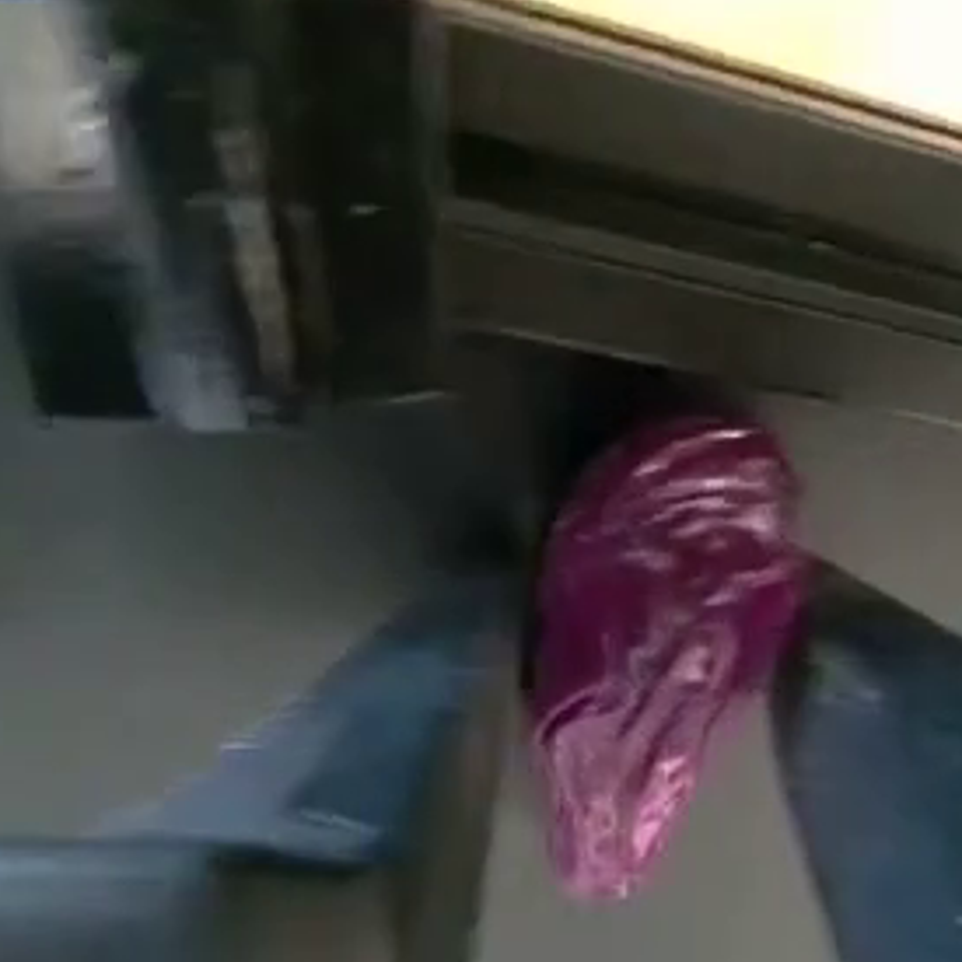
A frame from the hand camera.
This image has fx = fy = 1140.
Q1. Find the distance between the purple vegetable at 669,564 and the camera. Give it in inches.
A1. From the viewpoint of this photo, the purple vegetable at 669,564 is 3.5 inches away.

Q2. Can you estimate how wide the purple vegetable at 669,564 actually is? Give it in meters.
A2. The purple vegetable at 669,564 has a width of 0.019 meters.

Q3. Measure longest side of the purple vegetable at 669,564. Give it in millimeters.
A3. At full length, the purple vegetable at 669,564 measures close to 43 millimeters.

